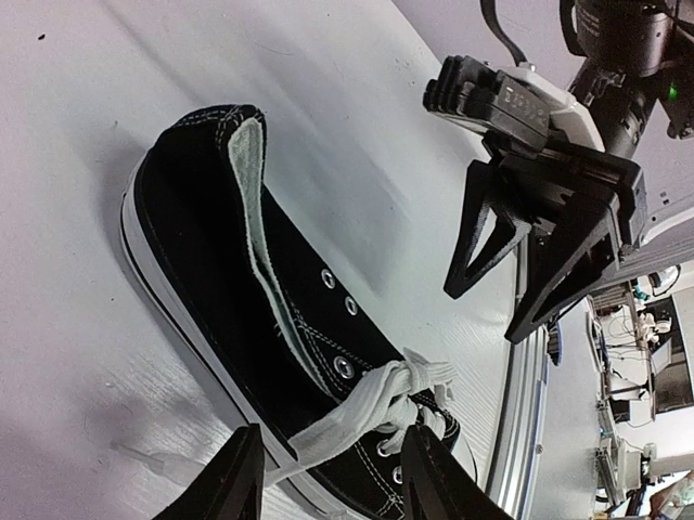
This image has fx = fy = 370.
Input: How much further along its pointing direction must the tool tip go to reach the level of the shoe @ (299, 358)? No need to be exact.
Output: Around 0.03 meters to go.
